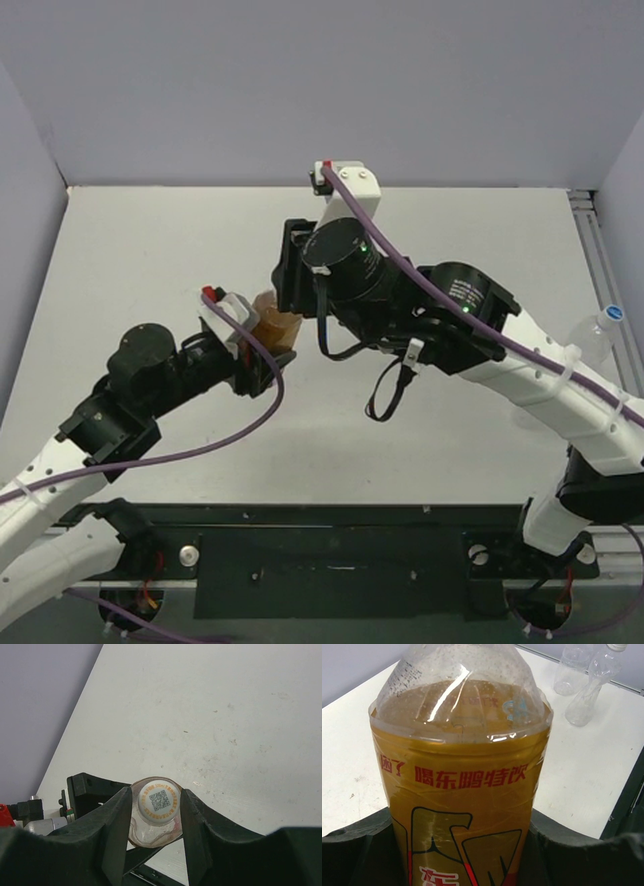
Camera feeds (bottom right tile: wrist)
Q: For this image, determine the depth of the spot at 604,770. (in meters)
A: Depth: 0.468 m.
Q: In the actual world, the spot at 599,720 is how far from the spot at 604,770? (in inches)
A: About 5.7 in, straight-line.
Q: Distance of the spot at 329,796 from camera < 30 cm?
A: no
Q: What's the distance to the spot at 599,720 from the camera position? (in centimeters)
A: About 54.5 cm from the camera.
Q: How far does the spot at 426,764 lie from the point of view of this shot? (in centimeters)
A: Its depth is about 6.0 cm.
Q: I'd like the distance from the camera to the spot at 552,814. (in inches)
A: About 16.3 in.
